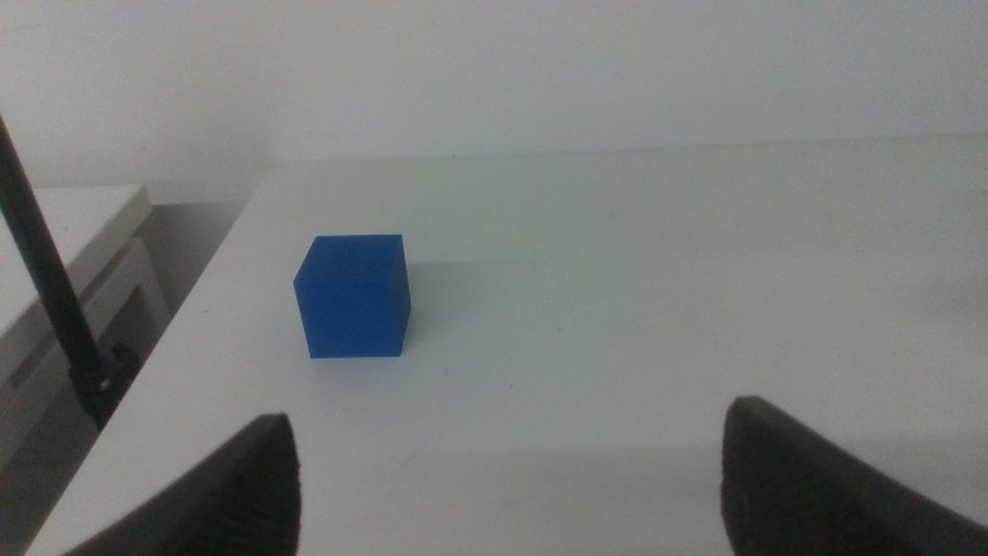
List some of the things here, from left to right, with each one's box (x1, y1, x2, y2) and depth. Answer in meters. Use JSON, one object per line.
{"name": "black pole", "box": [0, 116, 140, 429], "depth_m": 0.425}
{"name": "blue cube", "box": [293, 235, 411, 358], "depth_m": 0.368}

